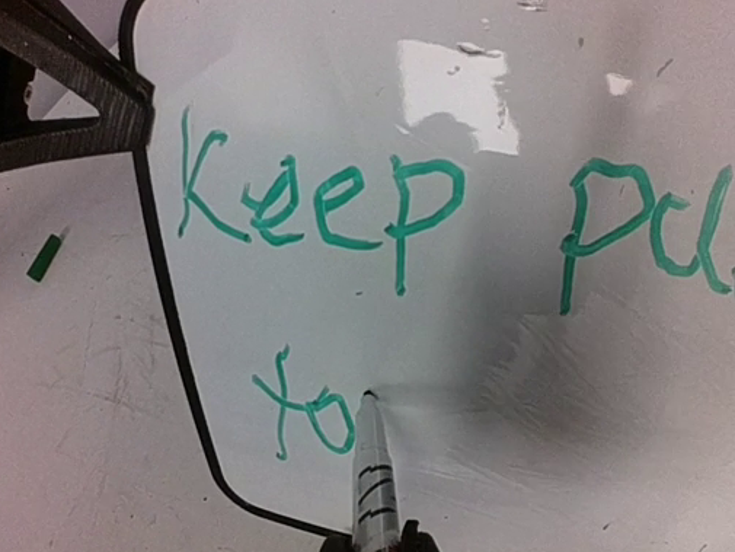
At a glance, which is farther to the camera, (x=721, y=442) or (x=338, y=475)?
(x=338, y=475)

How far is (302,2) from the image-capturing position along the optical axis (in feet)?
0.354

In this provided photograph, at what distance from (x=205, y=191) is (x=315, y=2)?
0.062m

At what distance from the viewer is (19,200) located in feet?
1.387

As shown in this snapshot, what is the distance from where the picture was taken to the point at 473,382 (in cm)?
13.5

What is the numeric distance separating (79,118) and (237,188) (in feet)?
0.196

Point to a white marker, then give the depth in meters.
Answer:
(371,471), 0.111 meters

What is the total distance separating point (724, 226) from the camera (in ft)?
0.312

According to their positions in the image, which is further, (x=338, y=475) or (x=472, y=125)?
(x=338, y=475)

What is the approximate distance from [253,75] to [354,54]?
0.091 feet

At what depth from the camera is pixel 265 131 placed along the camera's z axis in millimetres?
125

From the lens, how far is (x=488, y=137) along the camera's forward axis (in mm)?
108

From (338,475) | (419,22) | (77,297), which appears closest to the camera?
(419,22)

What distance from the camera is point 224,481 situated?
0.197 m

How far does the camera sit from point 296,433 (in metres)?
0.168

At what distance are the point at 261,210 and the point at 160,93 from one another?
47mm

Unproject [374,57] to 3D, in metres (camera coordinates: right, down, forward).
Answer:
(0.002, -0.050, 0.109)

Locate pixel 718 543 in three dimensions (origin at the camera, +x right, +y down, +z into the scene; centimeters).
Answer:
(12.4, 9.2, 12.8)
